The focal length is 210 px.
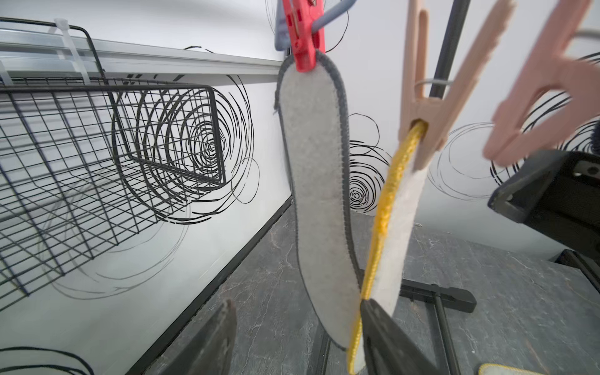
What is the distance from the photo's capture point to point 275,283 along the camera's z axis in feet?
1.454

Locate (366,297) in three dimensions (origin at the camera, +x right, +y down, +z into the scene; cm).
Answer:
(3.7, 5.5, 11.4)

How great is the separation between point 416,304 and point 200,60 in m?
0.566

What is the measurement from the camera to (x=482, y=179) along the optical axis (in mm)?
530

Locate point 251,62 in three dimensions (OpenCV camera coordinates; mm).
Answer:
(-99, -257, 450)

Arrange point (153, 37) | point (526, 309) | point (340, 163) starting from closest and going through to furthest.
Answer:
point (340, 163) → point (153, 37) → point (526, 309)

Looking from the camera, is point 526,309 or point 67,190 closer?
point 67,190

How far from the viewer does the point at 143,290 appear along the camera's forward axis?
0.351 metres

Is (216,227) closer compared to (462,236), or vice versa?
(216,227)

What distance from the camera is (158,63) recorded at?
282mm

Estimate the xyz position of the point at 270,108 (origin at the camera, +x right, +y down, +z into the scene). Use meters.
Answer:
(-0.080, -0.218, 0.603)

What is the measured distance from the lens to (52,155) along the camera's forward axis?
22.2 cm

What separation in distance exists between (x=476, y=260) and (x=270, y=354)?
1.641 feet

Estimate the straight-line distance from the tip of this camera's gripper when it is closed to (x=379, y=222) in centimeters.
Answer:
5.4

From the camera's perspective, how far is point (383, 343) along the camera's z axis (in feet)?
0.229

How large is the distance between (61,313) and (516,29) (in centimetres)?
86.0

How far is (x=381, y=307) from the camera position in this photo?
8.3 cm

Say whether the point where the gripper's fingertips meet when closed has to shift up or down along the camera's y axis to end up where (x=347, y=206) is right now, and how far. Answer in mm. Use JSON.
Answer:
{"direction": "up", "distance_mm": 41}

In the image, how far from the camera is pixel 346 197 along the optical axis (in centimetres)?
12.1

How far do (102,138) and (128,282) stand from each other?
208 millimetres

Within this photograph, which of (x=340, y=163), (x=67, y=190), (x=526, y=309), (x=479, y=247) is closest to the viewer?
(x=340, y=163)

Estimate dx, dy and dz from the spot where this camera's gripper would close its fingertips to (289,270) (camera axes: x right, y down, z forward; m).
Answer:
(-0.019, 0.120, 0.375)

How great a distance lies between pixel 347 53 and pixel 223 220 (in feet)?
1.686

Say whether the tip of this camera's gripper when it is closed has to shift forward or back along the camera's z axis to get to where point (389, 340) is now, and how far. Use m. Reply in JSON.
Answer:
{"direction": "back", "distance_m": 0.027}

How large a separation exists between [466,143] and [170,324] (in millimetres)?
752

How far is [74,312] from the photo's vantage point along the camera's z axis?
10.81 inches
